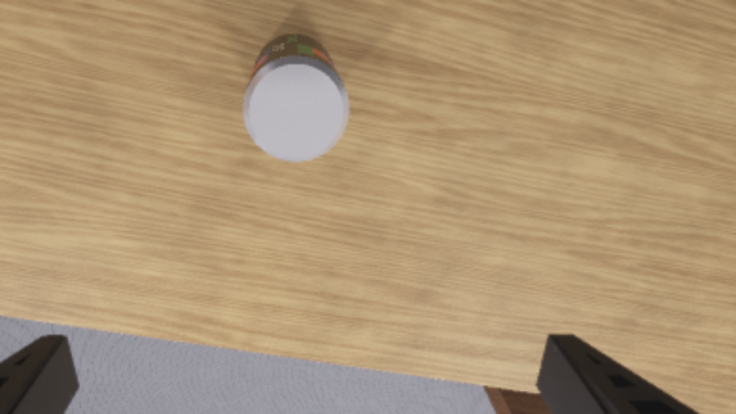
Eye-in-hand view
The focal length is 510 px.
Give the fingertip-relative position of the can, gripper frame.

left: 0.01 m, up: 0.02 m, forward: 0.22 m

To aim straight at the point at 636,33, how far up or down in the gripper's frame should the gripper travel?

up: 0.05 m

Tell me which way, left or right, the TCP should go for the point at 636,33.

right

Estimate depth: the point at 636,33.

0.41 m

